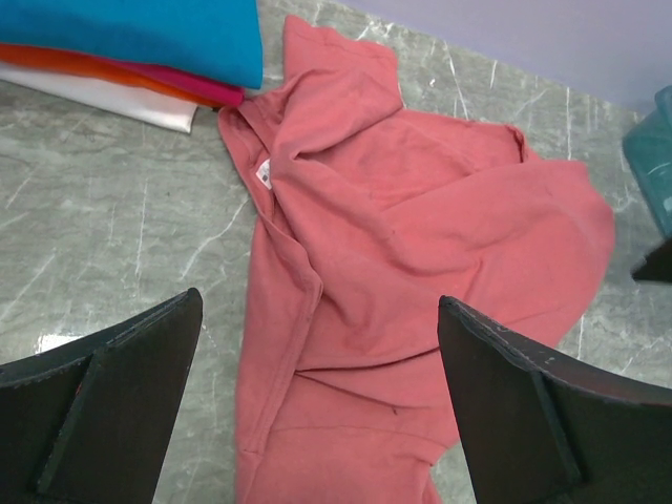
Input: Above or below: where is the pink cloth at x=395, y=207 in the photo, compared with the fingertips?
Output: above
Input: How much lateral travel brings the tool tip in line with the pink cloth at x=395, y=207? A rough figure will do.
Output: right 69 mm
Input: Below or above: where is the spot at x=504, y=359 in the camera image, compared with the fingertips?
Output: below
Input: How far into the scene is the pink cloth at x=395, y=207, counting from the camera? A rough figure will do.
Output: roughly 446 mm
